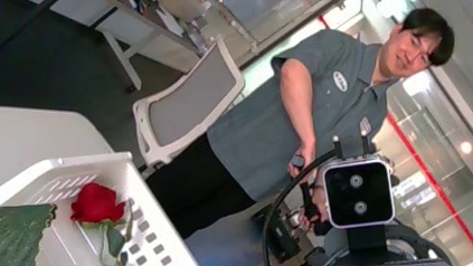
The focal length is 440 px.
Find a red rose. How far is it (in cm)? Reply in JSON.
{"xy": [93, 200], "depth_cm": 73.6}
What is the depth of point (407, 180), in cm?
563.2
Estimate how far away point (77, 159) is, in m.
0.65
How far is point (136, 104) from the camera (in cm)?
216.7
